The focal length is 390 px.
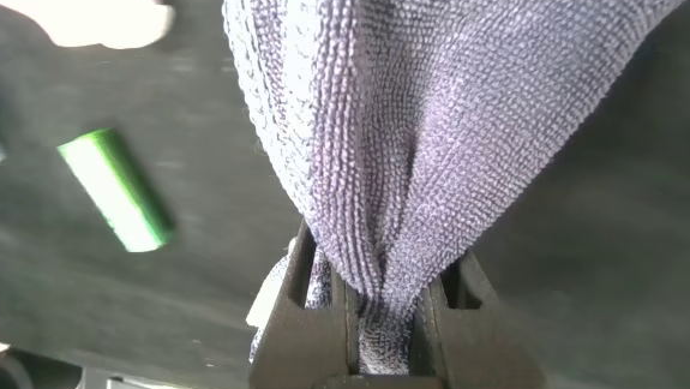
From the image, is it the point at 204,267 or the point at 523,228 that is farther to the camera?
the point at 204,267

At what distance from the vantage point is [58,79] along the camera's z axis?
230 mm

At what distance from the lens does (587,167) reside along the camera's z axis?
6.86 inches

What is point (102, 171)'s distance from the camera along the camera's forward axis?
0.235 metres

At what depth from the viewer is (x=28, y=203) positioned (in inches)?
11.66

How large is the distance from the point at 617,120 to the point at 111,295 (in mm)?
375

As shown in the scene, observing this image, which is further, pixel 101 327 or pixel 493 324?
pixel 101 327

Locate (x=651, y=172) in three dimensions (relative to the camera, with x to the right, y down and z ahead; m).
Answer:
(0.132, -0.010, 0.168)

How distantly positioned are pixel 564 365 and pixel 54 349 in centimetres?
49.0

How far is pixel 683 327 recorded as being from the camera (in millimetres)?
200

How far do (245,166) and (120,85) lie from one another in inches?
3.29

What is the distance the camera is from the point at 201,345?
334mm

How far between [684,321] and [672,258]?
0.042m

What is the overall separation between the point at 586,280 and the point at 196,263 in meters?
0.247

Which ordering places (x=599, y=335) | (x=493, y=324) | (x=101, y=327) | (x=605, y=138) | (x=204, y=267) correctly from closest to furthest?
1. (x=493, y=324)
2. (x=605, y=138)
3. (x=599, y=335)
4. (x=204, y=267)
5. (x=101, y=327)

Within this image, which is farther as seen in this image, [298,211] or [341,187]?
[298,211]

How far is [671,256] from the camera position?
183mm

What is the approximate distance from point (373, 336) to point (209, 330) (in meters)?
0.255

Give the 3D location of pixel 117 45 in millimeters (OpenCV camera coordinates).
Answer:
(-111, -73, 190)

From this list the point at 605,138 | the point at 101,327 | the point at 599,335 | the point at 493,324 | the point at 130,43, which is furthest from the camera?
the point at 101,327

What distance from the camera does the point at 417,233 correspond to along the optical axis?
97mm

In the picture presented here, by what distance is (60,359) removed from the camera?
423 mm

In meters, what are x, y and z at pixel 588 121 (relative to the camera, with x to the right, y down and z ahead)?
(0.103, -0.031, 0.165)
